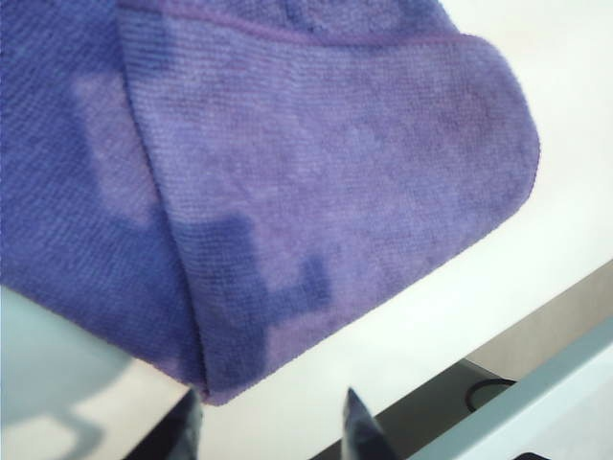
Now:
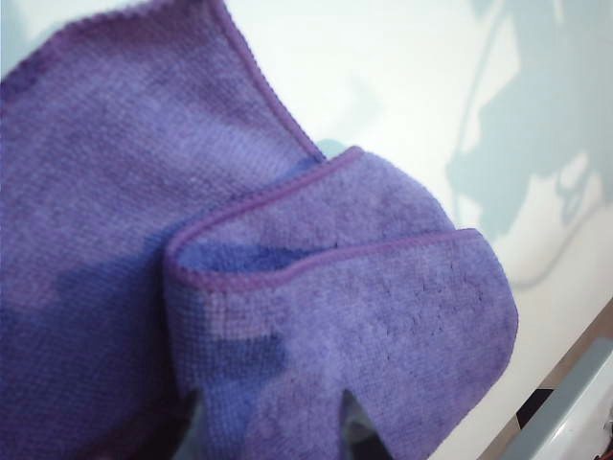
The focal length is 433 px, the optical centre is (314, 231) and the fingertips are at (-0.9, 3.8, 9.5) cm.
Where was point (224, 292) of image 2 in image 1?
[159, 12]
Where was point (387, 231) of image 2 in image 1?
[374, 26]
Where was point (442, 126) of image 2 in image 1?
out of view
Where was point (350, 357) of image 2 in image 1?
[331, 157]
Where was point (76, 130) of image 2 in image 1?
out of view
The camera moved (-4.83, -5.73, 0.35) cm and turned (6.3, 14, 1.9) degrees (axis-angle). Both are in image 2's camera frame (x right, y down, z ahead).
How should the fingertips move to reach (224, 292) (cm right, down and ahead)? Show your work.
Same point in image 1: (159, 12)
Lens distortion: small
With the camera's turn undone = (159, 12) rotated by (-6.3, -14, -1.9) degrees = (30, 53)
Parallax in y = 53 − 292 = -239 px
Pixels from centre = 53 − 231 = -178 px
Depth = (focal length × move down − pixels from centre × move ahead) ÷ parallax = (433 × (-5.73) − (-178) × 0.35) ÷ (-239) = (-2481.09 − (-62.3)) ÷ (-239) = -2418.79 ÷ (-239) = 10.1 cm
Right of the camera = (x − centre x) × depth ÷ focal length = (224 − 314) × 10.1 ÷ 433 = -2.1 cm
Down from the camera = (y − centre y) × depth ÷ focal length = (292 − 231) × 10.1 ÷ 433 = 1.4 cm
From the fingertips = (right, down, depth) − fingertips = (-2.1, 1.4, 10.1) − (-0.9, 3.8, 9.5) = (-1.2, -2.4, 0.6) cm
Would closing now pinch that exact spot? no
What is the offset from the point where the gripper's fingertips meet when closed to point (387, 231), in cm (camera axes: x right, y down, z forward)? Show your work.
Same point in image 1: (374, 26)
Lens distortion: small
With the camera's turn undone = (374, 26) rotated by (-6.3, -14, -1.9) degrees = (261, 82)
Parallax in y = 82 − 231 = -149 px
Pixels from centre = 82 − 231 = -149 px
Depth = (focal length × move down − pixels from centre × move ahead) ÷ parallax = (433 × (-5.73) − (-149) × 0.35) ÷ (-149) = (-2481.09 − (-52.15)) ÷ (-149) = -2428.94 ÷ (-149) = 16.3 cm
Right of the camera = (x − centre x) × depth ÷ focal length = (387 − 314) × 16.3 ÷ 433 = 2.7 cm
Down from the camera = (y − centre y) × depth ÷ focal length = (231 − 231) × 16.3 ÷ 433 = 0.0 cm
From the fingertips = (right, down, depth) − fingertips = (2.7, 0.0, 16.3) − (-0.9, 3.8, 9.5) = (3.6, -3.8, 6.8) cm
Would closing now pinch that exact spot? no
